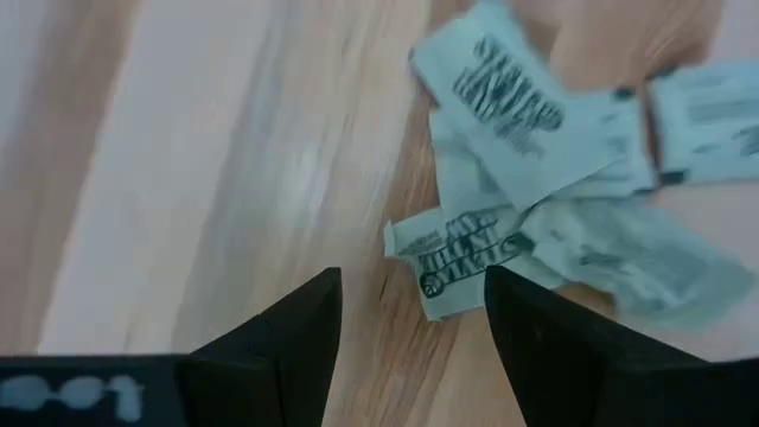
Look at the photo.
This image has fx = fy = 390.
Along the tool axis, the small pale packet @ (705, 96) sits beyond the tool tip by 17 millimeters.
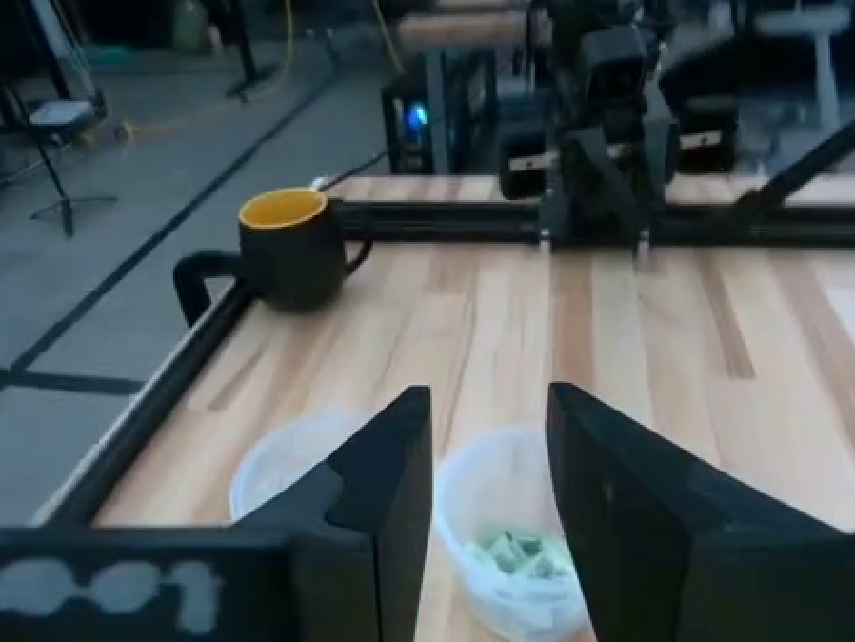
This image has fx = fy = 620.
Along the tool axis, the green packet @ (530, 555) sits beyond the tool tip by 211 millimeters.
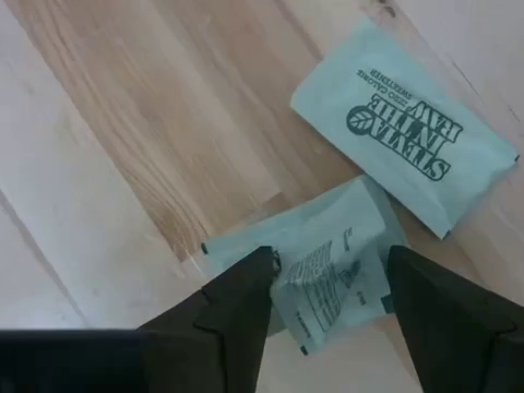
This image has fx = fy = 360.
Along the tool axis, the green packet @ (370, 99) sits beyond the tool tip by 16 millimeters.
